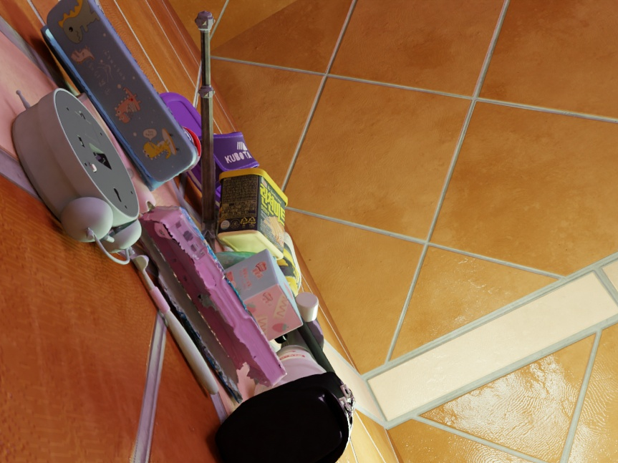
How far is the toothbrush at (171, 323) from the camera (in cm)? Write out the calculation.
Opposite edges: (136, 255), (215, 394)
True span parallel to the image plane ~ 15.5 cm
Span in pixels = sqrt((215 - 136)**2 + (394 - 255)**2) = 160 px
Focal length ~ 660 px
Depth = focal length * true span / span in pixels = 660 * 15.5 / 160 = 63.9 cm
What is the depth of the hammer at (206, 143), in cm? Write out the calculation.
Opposite edges: (203, 10), (209, 245)
True span parallel to the image plane ~ 33.3 cm
Span in pixels = sqrt((209 - 203)**2 + (245 - 10)**2) = 235 px
Depth = focal length * true span / span in pixels = 660 * 33.3 / 235 = 93.5 cm
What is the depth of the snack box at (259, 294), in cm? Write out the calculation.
Opposite edges: (245, 258), (286, 333)
True span parallel to the image plane ~ 11.4 cm
Span in pixels = sqrt((286 - 245)**2 + (333 - 258)**2) = 85 px
Depth = focal length * true span / span in pixels = 660 * 11.4 / 85 = 88.5 cm
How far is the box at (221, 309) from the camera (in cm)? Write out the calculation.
Opposite edges: (154, 207), (267, 387)
True span parallel to the image plane ~ 23.1 cm
Span in pixels = sqrt((267 - 154)**2 + (387 - 207)**2) = 213 px
Depth = focal length * true span / span in pixels = 660 * 23.1 / 213 = 71.6 cm
